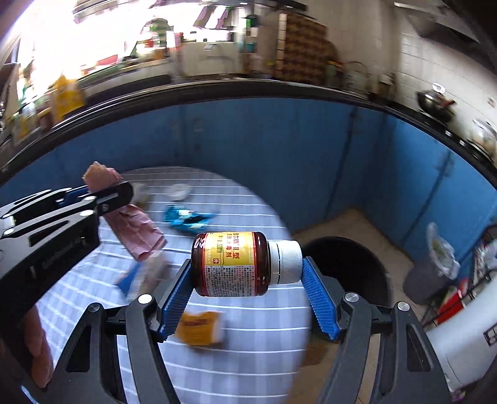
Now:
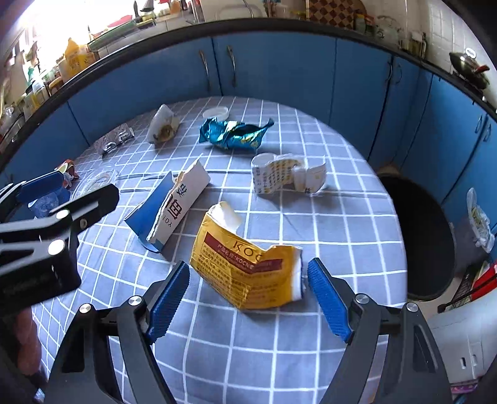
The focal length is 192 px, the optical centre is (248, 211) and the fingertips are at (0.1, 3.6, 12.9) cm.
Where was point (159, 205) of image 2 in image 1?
[133, 275]
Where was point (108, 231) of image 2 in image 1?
[98, 270]
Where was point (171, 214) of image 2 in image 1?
[142, 283]
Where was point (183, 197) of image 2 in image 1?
[151, 272]
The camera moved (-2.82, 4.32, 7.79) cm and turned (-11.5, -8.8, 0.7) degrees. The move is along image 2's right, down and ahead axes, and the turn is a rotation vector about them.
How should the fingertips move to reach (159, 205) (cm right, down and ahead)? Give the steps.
Same point in image 1: (133, 275)
Lens distortion: too large to triangulate
Depth: about 14.9 cm
Right of the camera: about -7.5 cm
Down from the camera: about -0.5 cm
From the fingertips = (right, down, depth) - fingertips = (-7.5, -0.5, 14.9) - (0.1, 3.6, 12.9) = (-7.6, -4.1, 2.0) cm
If I closed now, would that point be between the fingertips? no
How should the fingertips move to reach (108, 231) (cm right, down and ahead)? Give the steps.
Same point in image 1: (98, 270)
Lens distortion: too large to triangulate
Depth: about 16.0 cm
Right of the camera: about -14.6 cm
Down from the camera: about 2.1 cm
From the fingertips = (right, down, depth) - fingertips = (-14.6, 2.1, 16.0) - (0.1, 3.6, 12.9) = (-14.7, -1.5, 3.1) cm
If I closed now, would that point be between the fingertips? no
